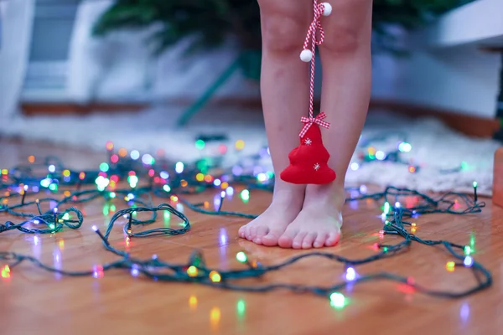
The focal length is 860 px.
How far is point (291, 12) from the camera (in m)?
1.272
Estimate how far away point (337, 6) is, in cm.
124.9
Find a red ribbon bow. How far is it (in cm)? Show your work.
Pixel: (313, 121)
Edges: (300, 131), (326, 116)
Size in pixels = √((326 - 300)² + (131 - 116)²) = 30 px
True size ≈ 4.3 cm
Depth = focal length · true size / size in pixels = 860 · 4.3 / 30 = 123.3 cm
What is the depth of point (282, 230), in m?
1.251
